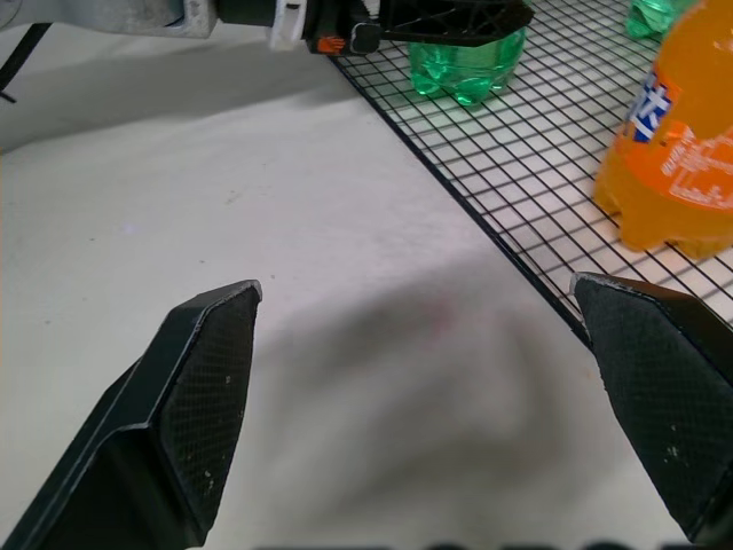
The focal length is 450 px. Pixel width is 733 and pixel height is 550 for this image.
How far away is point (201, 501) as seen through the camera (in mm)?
69

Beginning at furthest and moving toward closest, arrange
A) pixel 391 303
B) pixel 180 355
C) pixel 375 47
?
pixel 375 47 > pixel 391 303 > pixel 180 355

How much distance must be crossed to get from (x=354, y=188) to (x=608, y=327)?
137 mm

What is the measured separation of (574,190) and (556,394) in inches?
4.26

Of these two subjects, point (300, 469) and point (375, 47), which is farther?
point (375, 47)

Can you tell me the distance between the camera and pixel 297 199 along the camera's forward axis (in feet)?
0.656

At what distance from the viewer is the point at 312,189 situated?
0.671ft

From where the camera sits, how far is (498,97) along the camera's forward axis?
257 millimetres

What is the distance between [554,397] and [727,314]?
0.083 m

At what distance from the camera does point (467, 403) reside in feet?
0.474

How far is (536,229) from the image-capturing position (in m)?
0.195

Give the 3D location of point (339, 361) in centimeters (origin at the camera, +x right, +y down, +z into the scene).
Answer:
(-0.7, 2.9, 15.2)

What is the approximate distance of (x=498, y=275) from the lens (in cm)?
17.9

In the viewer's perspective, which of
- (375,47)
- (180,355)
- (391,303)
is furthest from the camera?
(375,47)

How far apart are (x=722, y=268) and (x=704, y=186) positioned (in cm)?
4.6

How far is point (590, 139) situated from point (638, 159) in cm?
7.4

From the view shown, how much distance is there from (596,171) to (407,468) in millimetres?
172

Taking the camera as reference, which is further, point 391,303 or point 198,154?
point 198,154

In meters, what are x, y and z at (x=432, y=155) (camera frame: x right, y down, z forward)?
(0.035, -0.059, 0.223)

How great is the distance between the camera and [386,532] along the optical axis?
0.122 m

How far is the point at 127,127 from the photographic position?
228mm

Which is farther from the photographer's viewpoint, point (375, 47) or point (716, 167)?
point (375, 47)

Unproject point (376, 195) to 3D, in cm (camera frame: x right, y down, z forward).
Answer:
(0.7, -3.6, 20.4)
